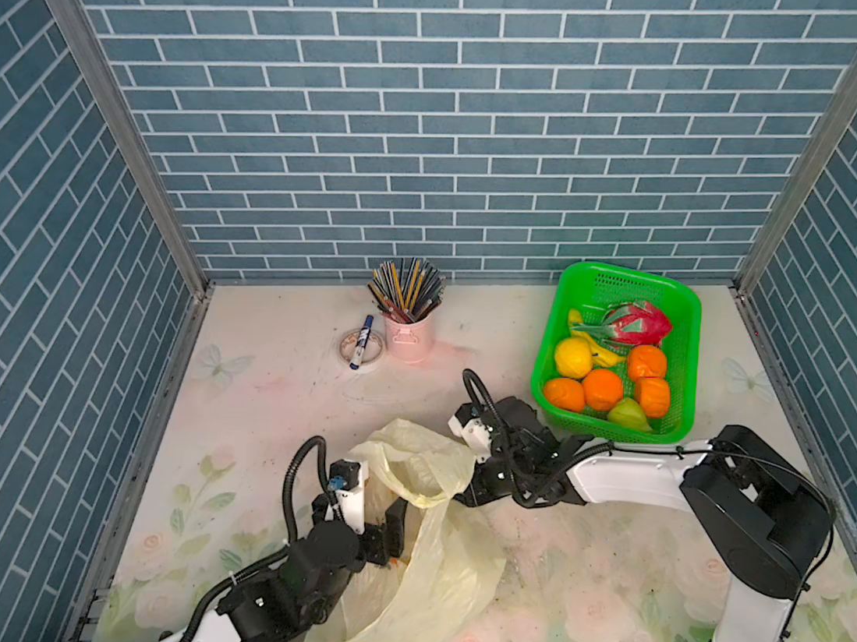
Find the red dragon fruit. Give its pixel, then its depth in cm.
(632, 323), 106.8 cm
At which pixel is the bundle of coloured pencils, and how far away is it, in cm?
(408, 291), 105.6 cm
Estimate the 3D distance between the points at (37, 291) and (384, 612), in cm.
63.3
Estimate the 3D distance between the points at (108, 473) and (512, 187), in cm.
86.3
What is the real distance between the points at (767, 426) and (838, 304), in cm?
24.2
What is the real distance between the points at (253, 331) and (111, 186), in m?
0.353
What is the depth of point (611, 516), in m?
0.906
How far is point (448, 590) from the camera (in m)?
0.725
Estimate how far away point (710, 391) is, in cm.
106.7
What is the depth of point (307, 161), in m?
1.044
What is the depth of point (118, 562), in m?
0.866
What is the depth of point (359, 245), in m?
1.187
